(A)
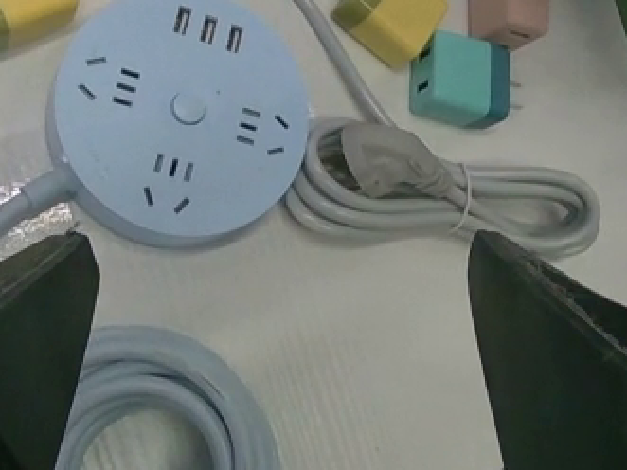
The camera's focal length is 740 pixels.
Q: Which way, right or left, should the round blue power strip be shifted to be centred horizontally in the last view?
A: right
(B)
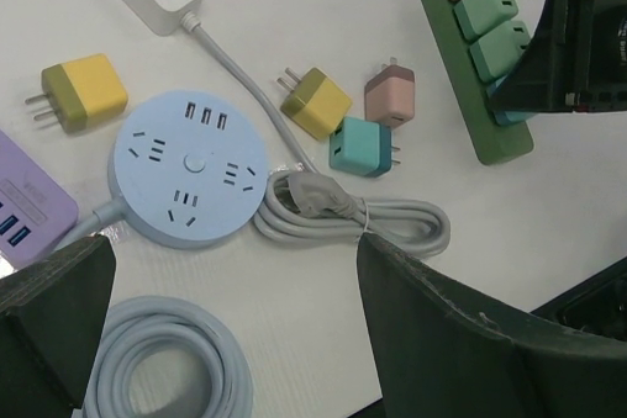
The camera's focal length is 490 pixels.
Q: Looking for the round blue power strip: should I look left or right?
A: left
